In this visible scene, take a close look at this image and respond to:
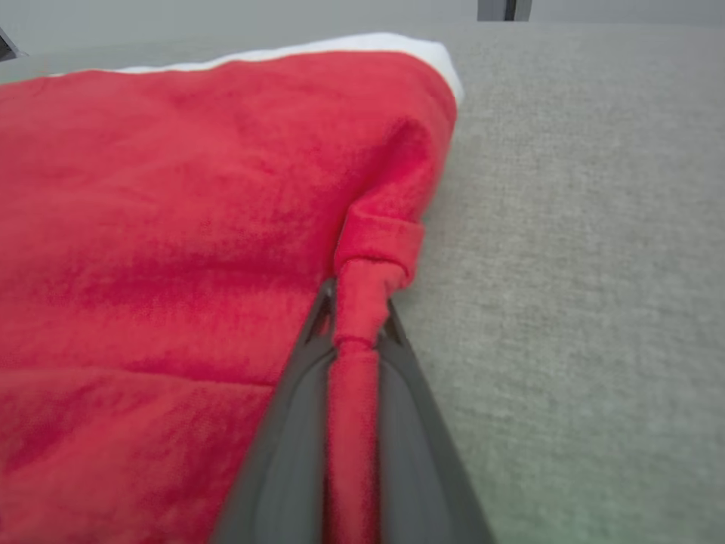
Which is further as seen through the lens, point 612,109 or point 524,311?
point 612,109

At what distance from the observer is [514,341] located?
9.5cm

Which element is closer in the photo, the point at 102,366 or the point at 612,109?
the point at 102,366

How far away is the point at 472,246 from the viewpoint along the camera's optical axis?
11.3 cm

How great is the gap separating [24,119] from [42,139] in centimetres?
1.3

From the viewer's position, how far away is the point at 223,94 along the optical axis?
11.2cm

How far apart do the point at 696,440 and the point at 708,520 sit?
0.015 m

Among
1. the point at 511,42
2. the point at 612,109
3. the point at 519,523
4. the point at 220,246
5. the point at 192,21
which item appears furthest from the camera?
the point at 192,21

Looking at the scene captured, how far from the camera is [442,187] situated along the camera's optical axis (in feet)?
0.428

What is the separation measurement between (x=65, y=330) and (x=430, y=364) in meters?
0.091

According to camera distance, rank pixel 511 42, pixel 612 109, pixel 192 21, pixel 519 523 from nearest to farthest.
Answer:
pixel 519 523 < pixel 612 109 < pixel 511 42 < pixel 192 21

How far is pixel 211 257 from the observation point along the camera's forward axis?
9.4 cm

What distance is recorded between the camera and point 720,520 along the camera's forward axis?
69 mm

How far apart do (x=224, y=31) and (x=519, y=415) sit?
714 mm

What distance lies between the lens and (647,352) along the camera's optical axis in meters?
0.089

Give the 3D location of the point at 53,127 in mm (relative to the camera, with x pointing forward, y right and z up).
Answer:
(107, -94, 44)

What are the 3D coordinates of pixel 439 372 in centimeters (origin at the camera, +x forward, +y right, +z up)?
(9.3, 1.9, -2.5)

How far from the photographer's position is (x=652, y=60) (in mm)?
172

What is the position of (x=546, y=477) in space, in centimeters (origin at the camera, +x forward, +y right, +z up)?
(7.8, 3.9, -4.3)

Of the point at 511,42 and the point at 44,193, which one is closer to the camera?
the point at 44,193

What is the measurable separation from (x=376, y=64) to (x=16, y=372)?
0.406 ft

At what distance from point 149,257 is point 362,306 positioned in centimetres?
5.6

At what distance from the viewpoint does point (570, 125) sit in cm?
14.3
